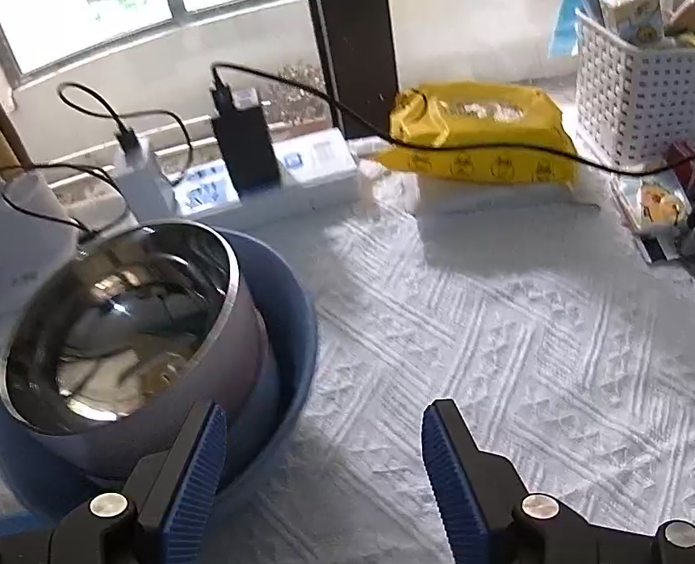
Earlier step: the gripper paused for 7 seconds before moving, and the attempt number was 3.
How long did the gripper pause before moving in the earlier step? 7 seconds
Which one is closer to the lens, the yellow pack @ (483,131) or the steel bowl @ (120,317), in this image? the steel bowl
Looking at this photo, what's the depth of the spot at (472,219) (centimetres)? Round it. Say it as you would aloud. thirty-four centimetres
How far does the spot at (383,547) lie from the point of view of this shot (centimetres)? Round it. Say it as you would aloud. twenty-one centimetres
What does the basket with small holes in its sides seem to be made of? It seems to be made of white plastic.
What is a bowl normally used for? It is normally used for holding food or liquids.
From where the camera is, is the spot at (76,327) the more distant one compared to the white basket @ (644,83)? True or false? false
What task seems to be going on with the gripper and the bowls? The gripper seems to be handling nested bowls, perhaps stacking or separating them.
